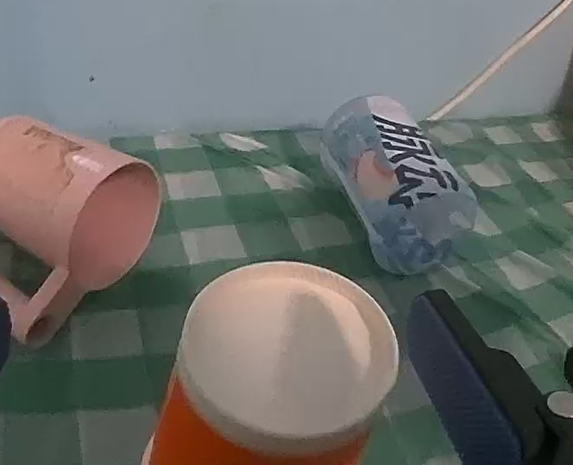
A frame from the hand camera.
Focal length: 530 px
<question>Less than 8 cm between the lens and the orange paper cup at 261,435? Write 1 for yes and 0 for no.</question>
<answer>0</answer>
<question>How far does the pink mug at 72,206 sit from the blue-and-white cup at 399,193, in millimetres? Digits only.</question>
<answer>170</answer>
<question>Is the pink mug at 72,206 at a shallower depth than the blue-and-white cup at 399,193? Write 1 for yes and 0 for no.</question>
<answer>1</answer>
